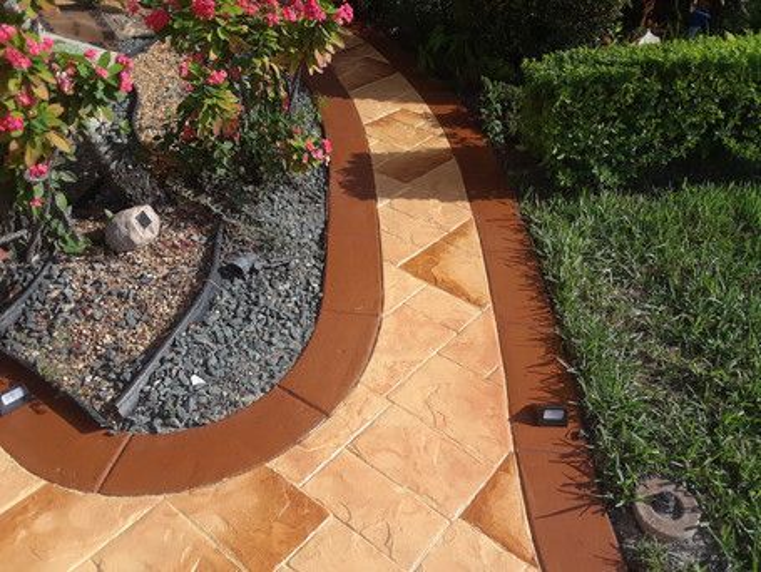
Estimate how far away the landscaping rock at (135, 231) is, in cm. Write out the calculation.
Edge pixels: (104, 228), (160, 228)
True span ~ 29.1 cm
Span in pixels = 160 - 104 = 56 px
Focal length ~ 730 px
Distance = focal length * true span / span in pixels = 730 * 29.1 / 56 = 379.3 cm
